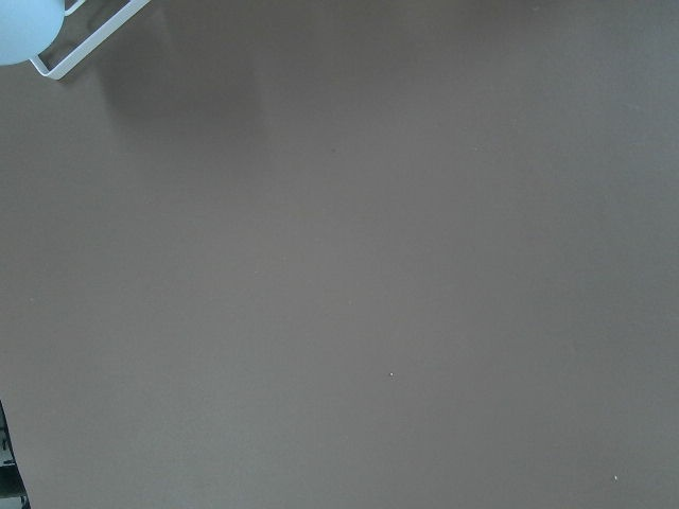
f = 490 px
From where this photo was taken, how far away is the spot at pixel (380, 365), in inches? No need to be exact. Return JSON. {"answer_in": 16}
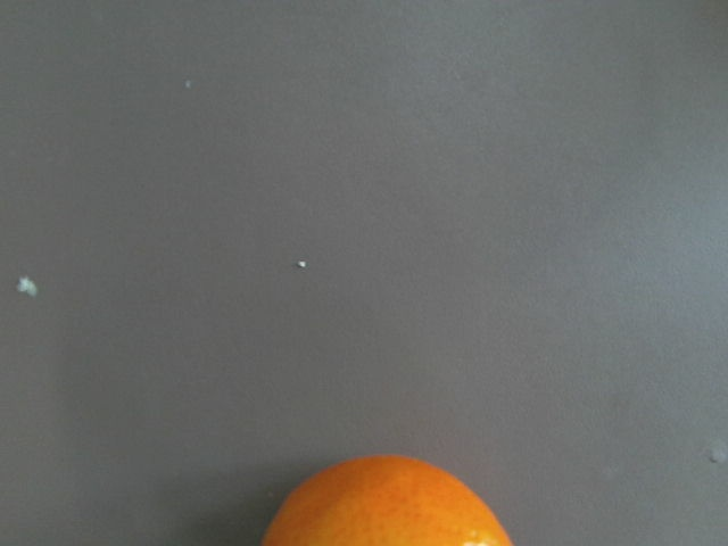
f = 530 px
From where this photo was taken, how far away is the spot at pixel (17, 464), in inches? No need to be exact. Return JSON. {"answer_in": 6}
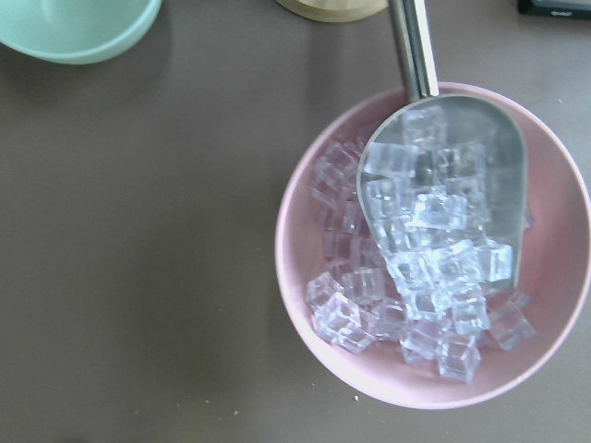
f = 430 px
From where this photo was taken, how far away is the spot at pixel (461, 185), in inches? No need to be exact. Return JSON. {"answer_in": 11}
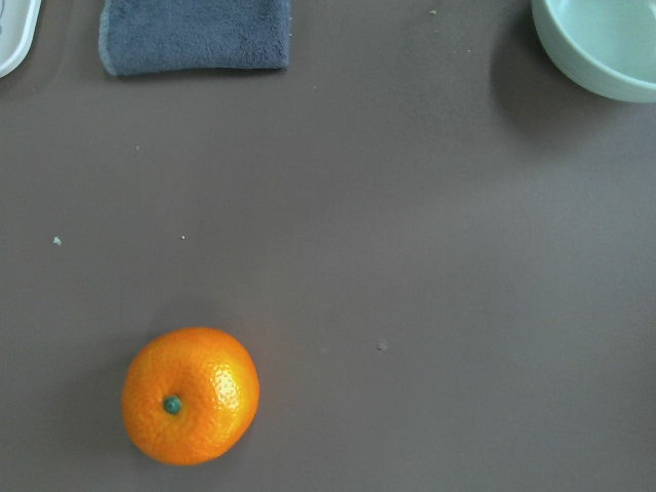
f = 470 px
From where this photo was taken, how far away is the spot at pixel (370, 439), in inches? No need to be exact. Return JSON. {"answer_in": 11}
